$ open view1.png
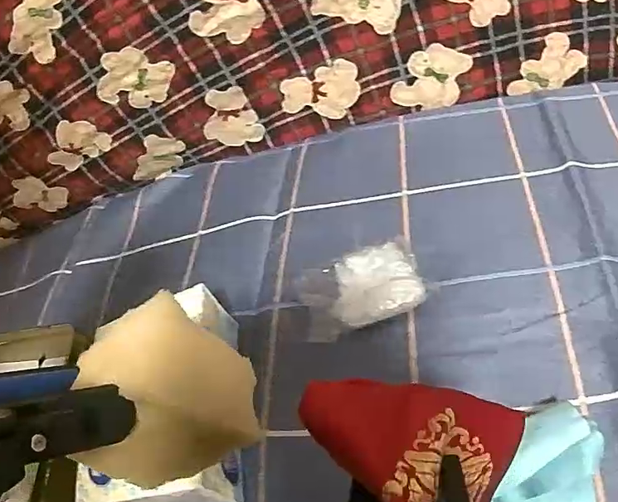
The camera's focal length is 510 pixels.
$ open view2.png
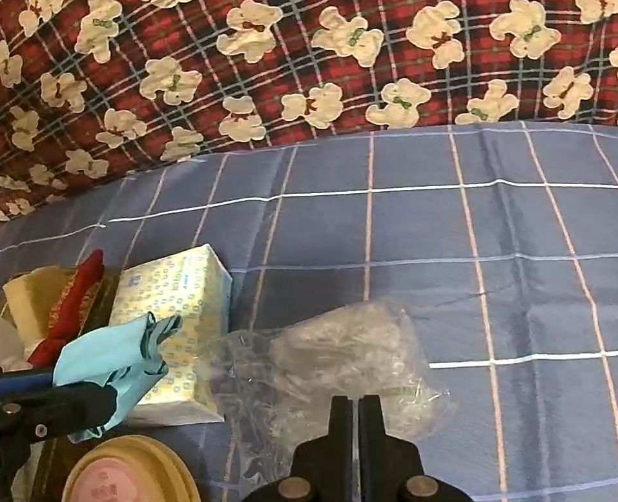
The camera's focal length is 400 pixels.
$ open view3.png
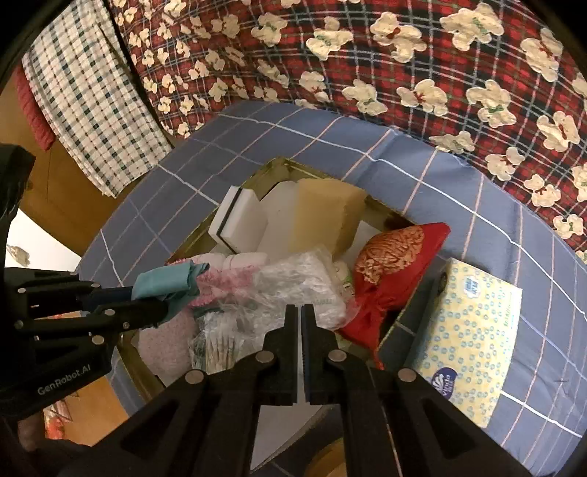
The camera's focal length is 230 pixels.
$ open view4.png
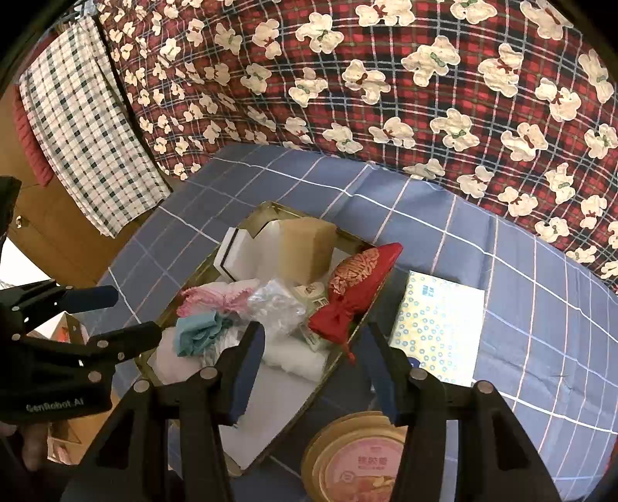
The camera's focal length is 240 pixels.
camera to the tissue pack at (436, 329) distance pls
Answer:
Approximately 8 in
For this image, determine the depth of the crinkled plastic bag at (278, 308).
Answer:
Approximately 9 in
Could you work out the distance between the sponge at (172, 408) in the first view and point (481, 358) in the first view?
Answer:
Approximately 7 in
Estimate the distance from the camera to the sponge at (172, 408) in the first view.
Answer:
Approximately 6 in
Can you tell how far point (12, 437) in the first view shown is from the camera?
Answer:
Approximately 4 in
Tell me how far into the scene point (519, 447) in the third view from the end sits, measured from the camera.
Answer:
Approximately 8 in
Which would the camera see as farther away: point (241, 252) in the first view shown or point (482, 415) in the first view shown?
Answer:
Point (241, 252) in the first view shown
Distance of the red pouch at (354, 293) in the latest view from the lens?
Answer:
Approximately 8 in
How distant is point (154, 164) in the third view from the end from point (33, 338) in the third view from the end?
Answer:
Approximately 11 in
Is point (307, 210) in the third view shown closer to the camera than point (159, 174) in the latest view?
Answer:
Yes
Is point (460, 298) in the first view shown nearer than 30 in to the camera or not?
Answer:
Yes
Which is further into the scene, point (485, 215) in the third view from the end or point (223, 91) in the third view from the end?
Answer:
Point (223, 91) in the third view from the end
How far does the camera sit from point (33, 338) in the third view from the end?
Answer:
Approximately 12 in
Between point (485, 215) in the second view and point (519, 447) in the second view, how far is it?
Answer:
Approximately 8 in
